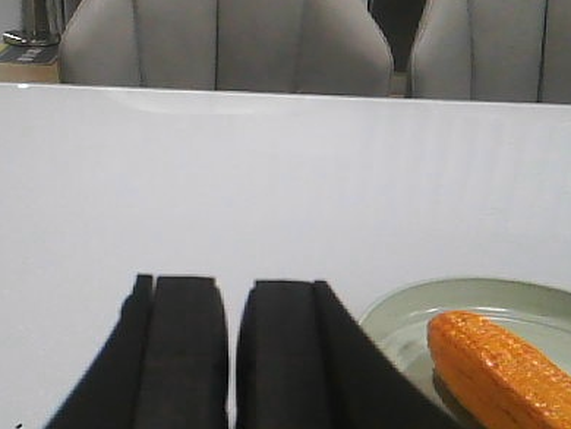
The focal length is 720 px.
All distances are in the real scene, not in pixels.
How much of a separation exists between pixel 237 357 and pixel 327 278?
15.61 inches

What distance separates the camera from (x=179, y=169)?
643 millimetres

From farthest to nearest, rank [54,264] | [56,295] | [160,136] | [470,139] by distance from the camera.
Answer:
[470,139] → [160,136] → [54,264] → [56,295]

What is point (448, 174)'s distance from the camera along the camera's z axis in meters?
0.678

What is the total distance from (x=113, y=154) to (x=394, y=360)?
1.198ft

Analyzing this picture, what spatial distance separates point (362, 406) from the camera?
0.271 ft

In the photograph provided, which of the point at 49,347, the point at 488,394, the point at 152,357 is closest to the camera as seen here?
the point at 152,357

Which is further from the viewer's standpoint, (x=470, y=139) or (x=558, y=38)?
(x=558, y=38)

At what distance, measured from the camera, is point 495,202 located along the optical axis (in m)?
0.629

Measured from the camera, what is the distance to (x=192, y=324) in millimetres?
101

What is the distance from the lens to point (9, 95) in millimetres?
772

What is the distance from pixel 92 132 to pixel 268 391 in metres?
0.650

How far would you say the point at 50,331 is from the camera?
42.1cm

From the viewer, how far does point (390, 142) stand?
742 millimetres

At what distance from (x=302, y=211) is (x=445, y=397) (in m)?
0.234

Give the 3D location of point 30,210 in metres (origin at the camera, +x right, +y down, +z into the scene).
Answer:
(-0.200, -0.003, 0.553)

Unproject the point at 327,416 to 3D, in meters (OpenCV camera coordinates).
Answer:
(0.005, 0.024, 0.088)

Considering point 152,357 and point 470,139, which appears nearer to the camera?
point 152,357

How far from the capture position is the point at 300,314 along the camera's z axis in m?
0.108

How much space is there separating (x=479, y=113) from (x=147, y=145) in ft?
1.305

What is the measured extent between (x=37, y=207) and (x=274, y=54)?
24.79 inches

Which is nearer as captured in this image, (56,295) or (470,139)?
(56,295)

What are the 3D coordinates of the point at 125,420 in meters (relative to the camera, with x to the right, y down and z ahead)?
(-0.018, 0.022, 0.079)
